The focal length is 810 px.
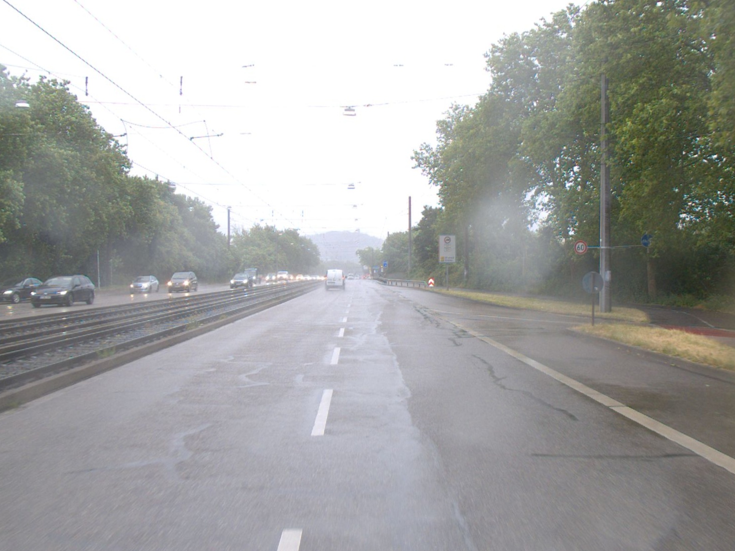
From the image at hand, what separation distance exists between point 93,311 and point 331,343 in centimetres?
1692

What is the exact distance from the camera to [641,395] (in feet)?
33.2

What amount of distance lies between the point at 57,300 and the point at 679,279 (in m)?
32.6

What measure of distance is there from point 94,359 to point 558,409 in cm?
878

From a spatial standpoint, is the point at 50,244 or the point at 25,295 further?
the point at 50,244

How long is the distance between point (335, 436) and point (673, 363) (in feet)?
26.8

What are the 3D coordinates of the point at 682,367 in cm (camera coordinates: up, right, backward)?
(-144, 521, -1318)

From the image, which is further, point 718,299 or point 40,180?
point 40,180

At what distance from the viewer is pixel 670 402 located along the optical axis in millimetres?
9641

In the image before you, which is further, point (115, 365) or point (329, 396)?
point (115, 365)

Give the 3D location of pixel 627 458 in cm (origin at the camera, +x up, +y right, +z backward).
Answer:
(-145, 215, -663)

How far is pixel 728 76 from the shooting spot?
16.6m

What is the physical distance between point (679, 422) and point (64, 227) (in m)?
68.7

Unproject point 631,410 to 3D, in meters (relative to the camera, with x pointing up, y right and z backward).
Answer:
(-1.46, 3.01, -9.09)

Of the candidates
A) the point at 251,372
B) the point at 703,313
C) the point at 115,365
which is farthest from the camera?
the point at 703,313

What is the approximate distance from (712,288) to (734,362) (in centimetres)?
3259

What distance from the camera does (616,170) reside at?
40.5 m

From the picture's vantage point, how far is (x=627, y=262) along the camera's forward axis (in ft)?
155

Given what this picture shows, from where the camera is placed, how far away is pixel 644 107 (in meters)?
30.3

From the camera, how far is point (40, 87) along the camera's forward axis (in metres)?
70.4

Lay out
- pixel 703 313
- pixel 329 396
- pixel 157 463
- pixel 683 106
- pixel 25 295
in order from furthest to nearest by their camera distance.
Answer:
pixel 25 295
pixel 703 313
pixel 683 106
pixel 329 396
pixel 157 463

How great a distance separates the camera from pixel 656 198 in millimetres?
33663

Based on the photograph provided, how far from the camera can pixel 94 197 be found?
70514 millimetres
